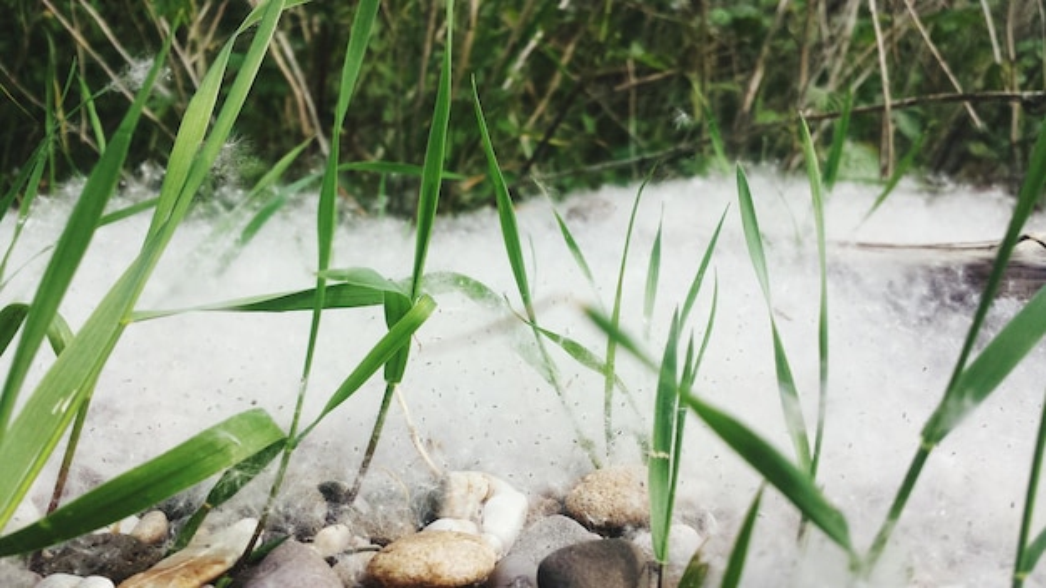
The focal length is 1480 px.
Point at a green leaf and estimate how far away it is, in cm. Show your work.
Location: (777, 471)
Endpoints: (685, 395), (856, 557)
Span in pixels = sqrt((856 - 685)^2 + (557 - 395)^2) = 236 px
Actual span ≈ 8.4 cm
Depth = focal length * actual span / span in pixels = 1480 * 8.4 / 236 = 52.7 cm
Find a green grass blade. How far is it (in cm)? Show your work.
Location: (822, 286)
Endpoints: (802, 119), (816, 476)
Span in pixels = sqrt((816 - 802)^2 + (476 - 119)^2) = 357 px
Actual span ≈ 15.3 cm
Depth = focal length * actual span / span in pixels = 1480 * 15.3 / 357 = 63.4 cm
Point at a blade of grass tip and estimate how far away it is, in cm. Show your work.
Location: (522, 276)
Endpoints: (475, 82), (592, 463)
Span in pixels = sqrt((592 - 475)^2 + (463 - 82)^2) = 399 px
Actual span ≈ 18.9 cm
Depth = focal length * actual span / span in pixels = 1480 * 18.9 / 399 = 70.1 cm
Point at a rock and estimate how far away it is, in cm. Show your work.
Location: (483, 506)
Endpoints: (441, 481), (520, 528)
Span in pixels = sqrt((520 - 441)^2 + (528 - 481)^2) = 92 px
Actual span ≈ 4.4 cm
Depth = focal length * actual span / span in pixels = 1480 * 4.4 / 92 = 70.8 cm
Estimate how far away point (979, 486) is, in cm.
71.0
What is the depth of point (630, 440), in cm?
76.3
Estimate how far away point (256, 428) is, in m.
0.598
